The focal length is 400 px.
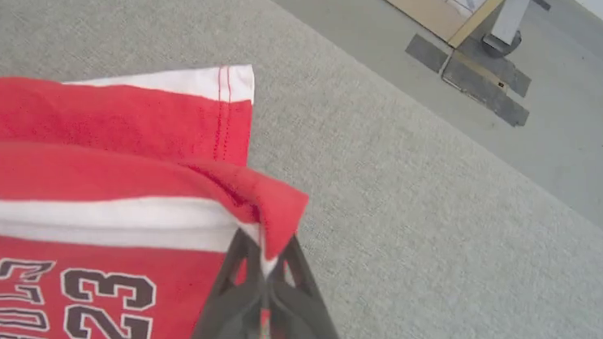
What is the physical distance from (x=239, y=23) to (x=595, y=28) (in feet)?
2.750

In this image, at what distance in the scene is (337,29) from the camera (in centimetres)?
75.0

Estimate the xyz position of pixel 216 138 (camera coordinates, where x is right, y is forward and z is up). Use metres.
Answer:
(-0.044, 0.206, 0.016)

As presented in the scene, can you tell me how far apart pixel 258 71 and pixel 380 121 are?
8.4cm

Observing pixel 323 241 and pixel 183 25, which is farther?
pixel 183 25

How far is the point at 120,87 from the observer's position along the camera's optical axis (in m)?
0.198

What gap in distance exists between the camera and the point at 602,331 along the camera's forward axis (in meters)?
0.255

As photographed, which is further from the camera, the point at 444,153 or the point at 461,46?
the point at 461,46

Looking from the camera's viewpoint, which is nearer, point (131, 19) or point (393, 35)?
point (131, 19)

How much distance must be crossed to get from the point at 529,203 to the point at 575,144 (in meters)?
0.624

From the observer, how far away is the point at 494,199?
0.269 m

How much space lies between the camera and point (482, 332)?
0.228 meters

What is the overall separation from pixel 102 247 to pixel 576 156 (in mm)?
868

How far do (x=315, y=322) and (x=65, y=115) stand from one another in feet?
0.559

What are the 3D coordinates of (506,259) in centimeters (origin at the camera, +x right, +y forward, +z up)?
(12.3, 25.2, -5.4)

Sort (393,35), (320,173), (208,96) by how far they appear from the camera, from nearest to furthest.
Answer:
(208,96)
(320,173)
(393,35)

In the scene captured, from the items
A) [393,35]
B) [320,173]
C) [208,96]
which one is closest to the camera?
[208,96]

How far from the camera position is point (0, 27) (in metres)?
0.207

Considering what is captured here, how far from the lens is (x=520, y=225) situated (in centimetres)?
26.7

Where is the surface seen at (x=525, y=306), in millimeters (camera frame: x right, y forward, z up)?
(130, 244, -80)

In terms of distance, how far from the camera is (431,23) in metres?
0.774

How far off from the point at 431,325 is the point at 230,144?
0.145 meters

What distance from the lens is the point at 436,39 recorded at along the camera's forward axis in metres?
0.794
